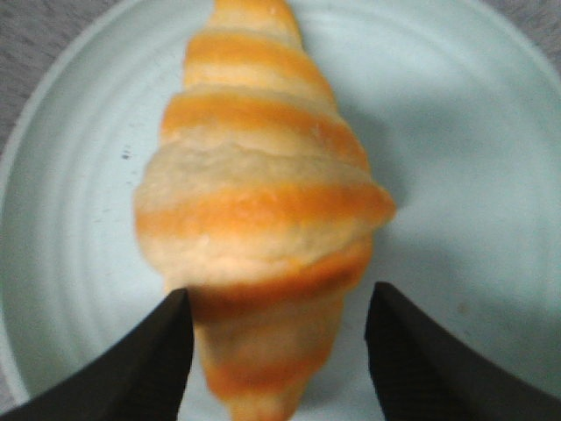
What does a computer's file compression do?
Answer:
It encodes a file's data so that it takes up less storage space.
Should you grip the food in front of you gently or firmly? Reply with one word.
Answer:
Gently
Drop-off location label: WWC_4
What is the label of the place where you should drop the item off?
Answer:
WWC_4
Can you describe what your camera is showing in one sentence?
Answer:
A golden-brown, ridged croissant-like pastry lies on a pale green plate on a grey surface, with two dark gripper fingers reaching in from the bottom edge.
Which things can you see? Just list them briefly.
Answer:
Pastry, plate, grey surface, gripper fingers
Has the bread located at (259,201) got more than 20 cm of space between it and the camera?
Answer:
no
